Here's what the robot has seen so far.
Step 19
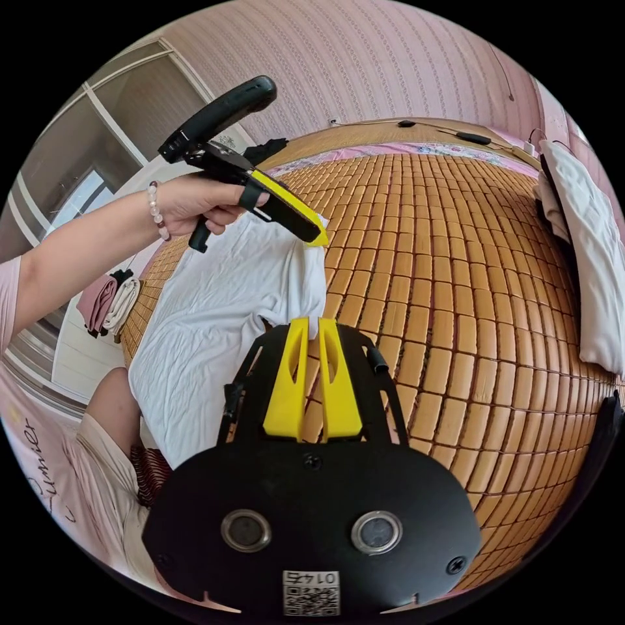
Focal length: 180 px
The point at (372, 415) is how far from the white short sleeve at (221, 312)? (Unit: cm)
29.0cm
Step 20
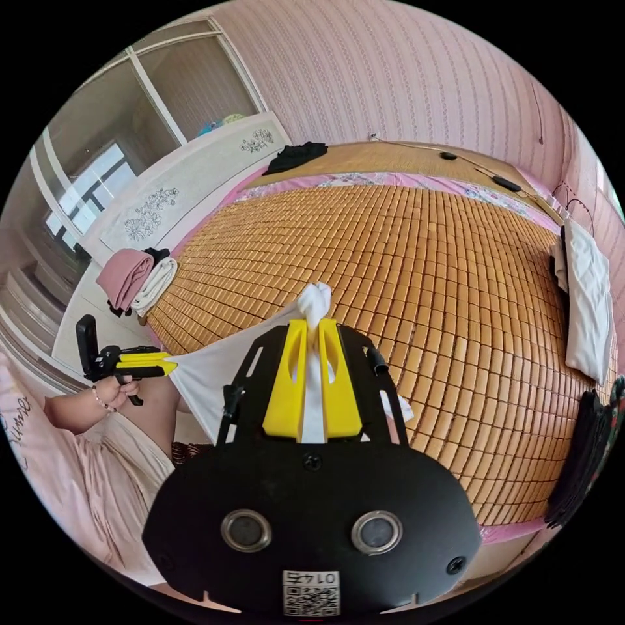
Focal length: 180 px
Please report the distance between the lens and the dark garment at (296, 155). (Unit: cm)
109.5cm
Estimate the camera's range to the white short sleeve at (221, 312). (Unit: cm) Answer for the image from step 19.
28.5cm
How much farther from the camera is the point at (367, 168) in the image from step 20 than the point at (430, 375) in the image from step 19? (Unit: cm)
56.6cm
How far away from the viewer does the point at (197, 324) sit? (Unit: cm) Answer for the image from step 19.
30.3cm
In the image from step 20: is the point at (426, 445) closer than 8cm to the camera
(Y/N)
N
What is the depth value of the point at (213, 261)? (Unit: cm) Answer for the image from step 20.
61.8cm
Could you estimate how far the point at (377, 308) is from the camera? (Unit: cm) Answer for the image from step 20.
32.1cm
